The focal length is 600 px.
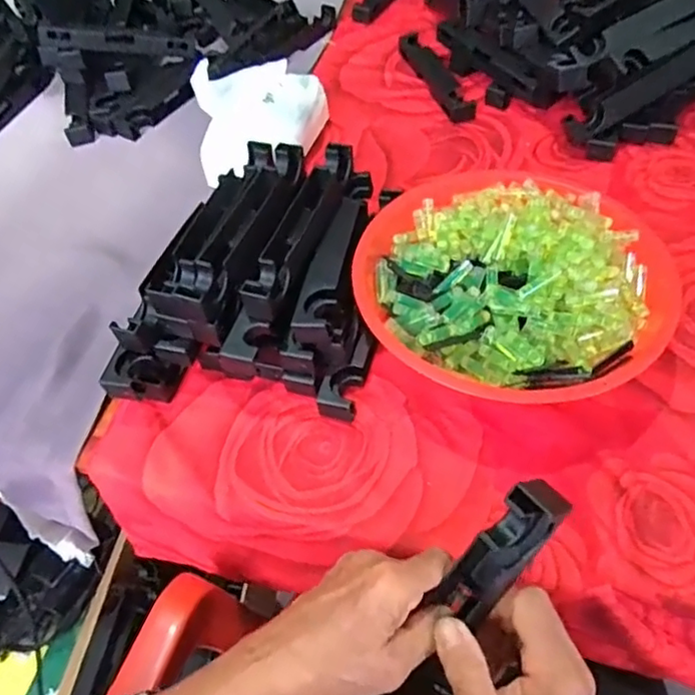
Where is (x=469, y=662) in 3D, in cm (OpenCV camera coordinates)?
(6.3, 16.2, 30.9)

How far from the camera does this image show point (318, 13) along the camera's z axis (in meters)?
0.93

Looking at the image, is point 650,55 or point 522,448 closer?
point 522,448

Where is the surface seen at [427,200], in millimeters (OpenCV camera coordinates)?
(74, -136, 556)

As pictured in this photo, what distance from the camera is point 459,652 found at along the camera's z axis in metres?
0.31

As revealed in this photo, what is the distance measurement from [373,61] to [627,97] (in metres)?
0.36

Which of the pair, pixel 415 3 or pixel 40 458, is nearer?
pixel 40 458

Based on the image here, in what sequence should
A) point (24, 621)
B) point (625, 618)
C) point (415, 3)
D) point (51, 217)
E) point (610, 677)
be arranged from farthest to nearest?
point (415, 3), point (24, 621), point (51, 217), point (610, 677), point (625, 618)

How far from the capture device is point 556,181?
65.7cm

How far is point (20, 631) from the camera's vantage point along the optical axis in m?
0.83

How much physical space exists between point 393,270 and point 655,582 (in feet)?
1.01

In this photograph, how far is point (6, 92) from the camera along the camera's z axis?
84.6 centimetres

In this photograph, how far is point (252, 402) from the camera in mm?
514

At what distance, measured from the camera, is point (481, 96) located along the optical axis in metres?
0.77

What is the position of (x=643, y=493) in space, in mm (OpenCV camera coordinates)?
(216, 106, 439)

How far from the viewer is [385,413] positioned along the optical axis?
0.49m

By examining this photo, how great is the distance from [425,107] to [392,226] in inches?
11.90

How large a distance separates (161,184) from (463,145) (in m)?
0.36

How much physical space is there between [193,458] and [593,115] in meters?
0.56

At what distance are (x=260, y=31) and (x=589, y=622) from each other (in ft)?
2.75

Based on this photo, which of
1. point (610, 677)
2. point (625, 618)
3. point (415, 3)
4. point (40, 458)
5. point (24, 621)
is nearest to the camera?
point (625, 618)

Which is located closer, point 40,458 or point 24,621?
point 40,458

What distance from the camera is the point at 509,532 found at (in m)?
0.32
